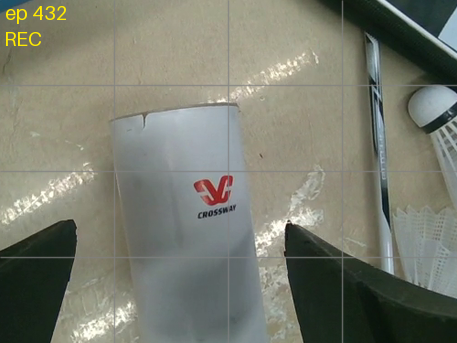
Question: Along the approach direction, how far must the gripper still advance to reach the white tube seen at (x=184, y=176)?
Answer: 1.9 cm

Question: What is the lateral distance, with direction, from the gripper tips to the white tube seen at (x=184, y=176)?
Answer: right 0.2 cm

